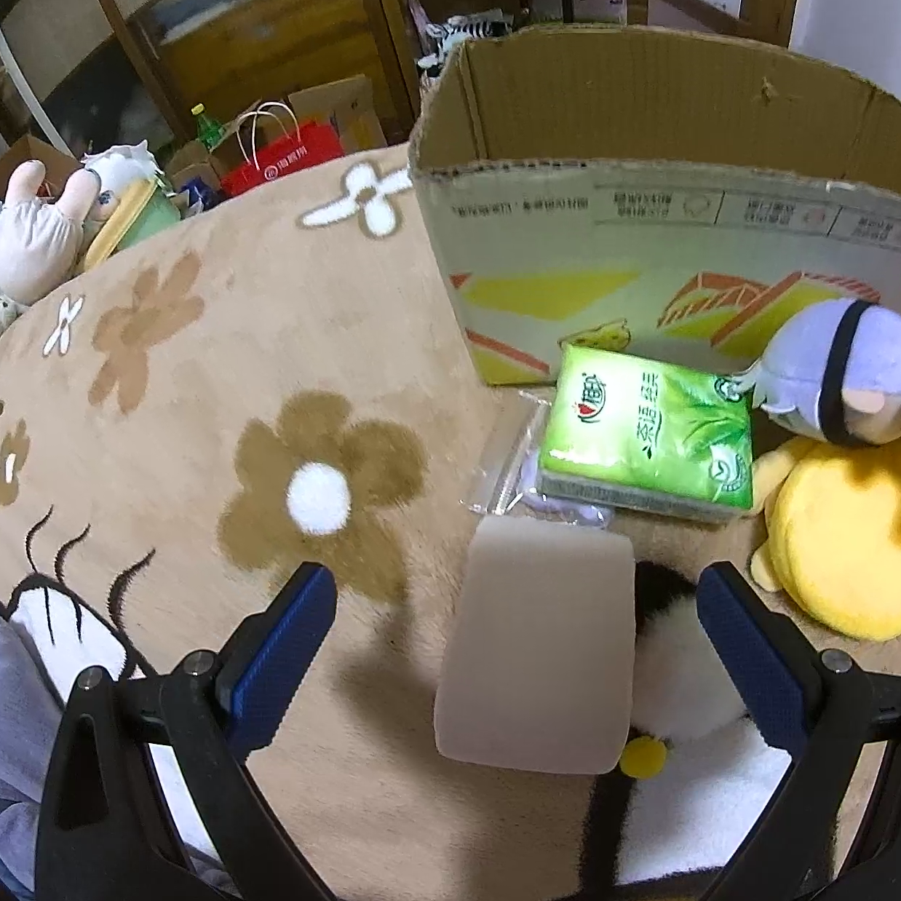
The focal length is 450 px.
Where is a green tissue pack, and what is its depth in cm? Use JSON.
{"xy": [646, 435], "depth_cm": 14.3}
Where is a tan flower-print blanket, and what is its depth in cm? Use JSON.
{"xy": [258, 393], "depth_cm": 21.6}
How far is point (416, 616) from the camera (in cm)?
16.5
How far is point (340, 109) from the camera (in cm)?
74.5
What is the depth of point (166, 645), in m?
0.16
